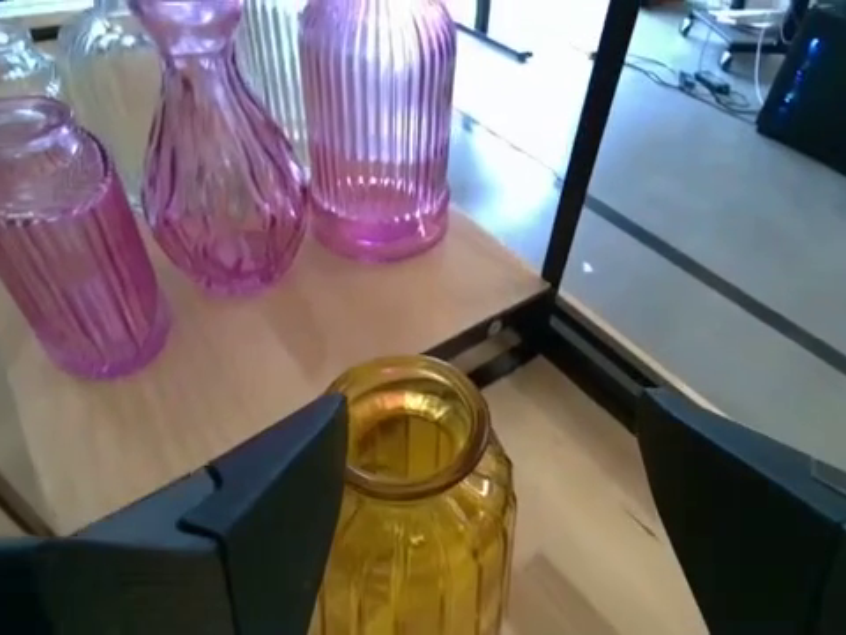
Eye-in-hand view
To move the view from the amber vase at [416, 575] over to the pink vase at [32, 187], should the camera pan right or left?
Left
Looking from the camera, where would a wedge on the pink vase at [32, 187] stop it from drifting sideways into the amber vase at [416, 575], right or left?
Right
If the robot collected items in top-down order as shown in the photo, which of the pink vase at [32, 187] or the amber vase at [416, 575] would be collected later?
The amber vase
